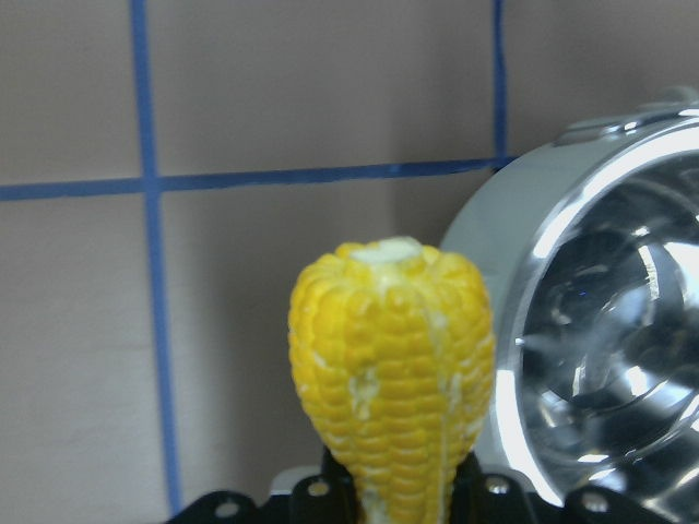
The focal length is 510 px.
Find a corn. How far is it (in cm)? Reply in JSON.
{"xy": [391, 332], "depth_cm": 11.0}
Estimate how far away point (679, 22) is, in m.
0.402
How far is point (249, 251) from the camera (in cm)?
36.1
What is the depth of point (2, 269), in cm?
33.8
